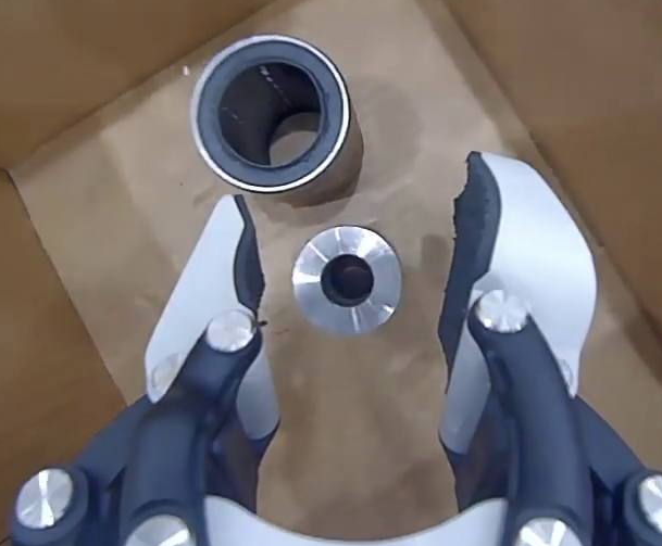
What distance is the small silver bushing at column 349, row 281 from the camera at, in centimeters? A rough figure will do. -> 18
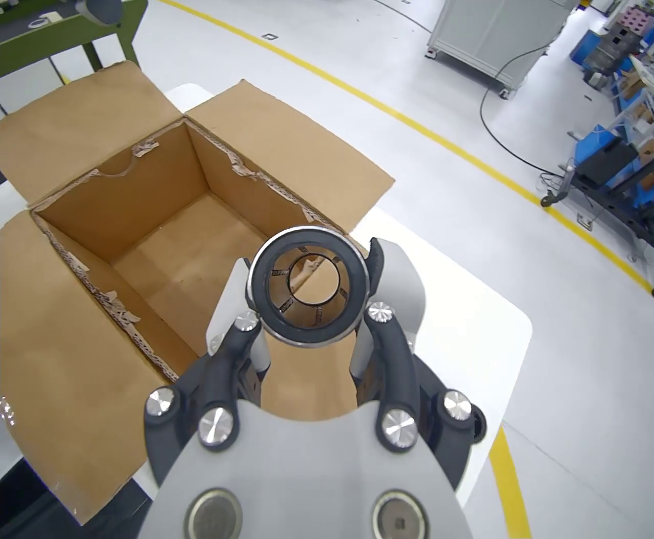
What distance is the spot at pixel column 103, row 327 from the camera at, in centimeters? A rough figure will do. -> 22
